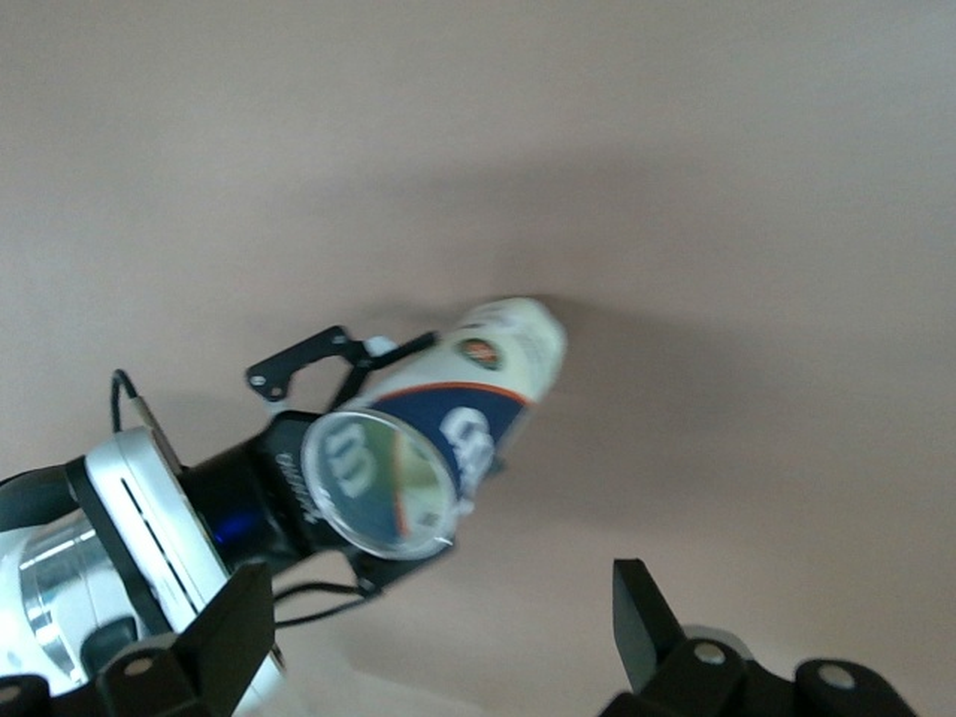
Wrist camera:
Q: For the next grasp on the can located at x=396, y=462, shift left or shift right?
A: Left.
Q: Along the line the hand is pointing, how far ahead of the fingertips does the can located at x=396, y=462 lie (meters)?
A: ~0.11 m.
